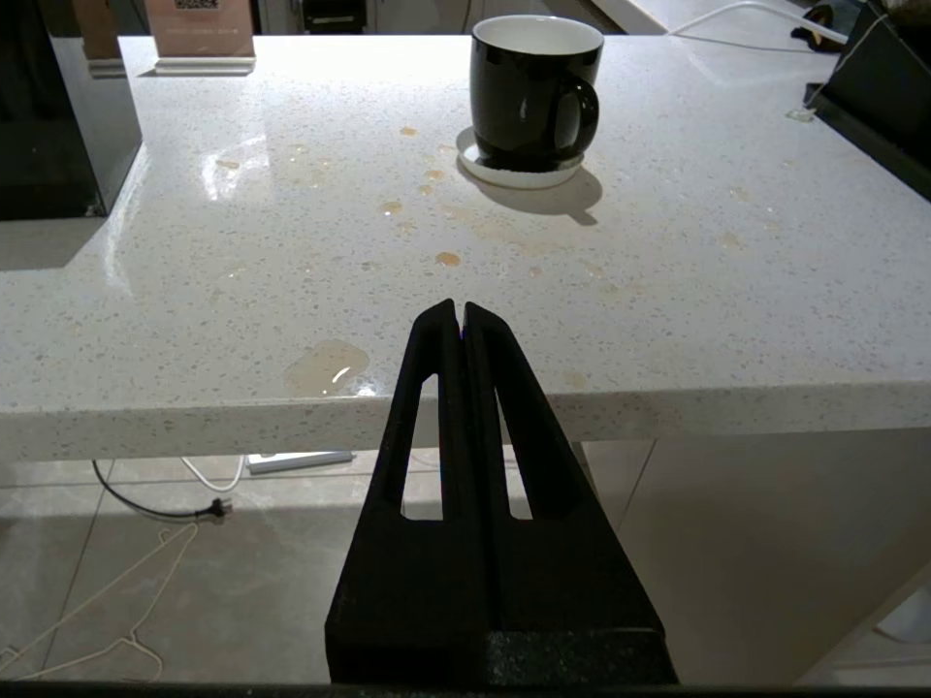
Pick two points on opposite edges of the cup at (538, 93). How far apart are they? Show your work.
Actual span ≈ 9.0 cm
Edge pixels: (470, 90), (597, 97)
Apparent span = √((597 − 470)² + (97 − 90)²) = 127 px
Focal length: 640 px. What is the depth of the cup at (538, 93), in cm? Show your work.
Depth = focal length × actual span ÷ apparent span = 640 × 9.0 ÷ 127 = 45.4 cm
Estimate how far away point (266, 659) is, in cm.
105.2
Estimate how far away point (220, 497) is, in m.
1.279
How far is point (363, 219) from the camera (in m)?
0.444
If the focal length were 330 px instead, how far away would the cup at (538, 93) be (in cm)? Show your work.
Depth = focal length × actual span ÷ apparent span = 330 × 9.0 ÷ 127 = 23.4 cm
